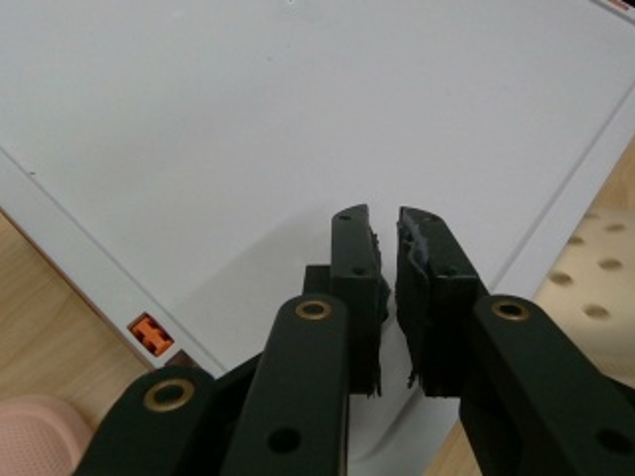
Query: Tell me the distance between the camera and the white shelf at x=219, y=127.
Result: Approx. 131 mm
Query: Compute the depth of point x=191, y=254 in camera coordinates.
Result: Approx. 109 mm
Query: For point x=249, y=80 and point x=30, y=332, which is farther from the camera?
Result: Point x=30, y=332
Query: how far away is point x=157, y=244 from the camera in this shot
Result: Approx. 109 mm
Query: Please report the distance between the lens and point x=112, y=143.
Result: Approx. 123 mm
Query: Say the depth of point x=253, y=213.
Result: Approx. 117 mm
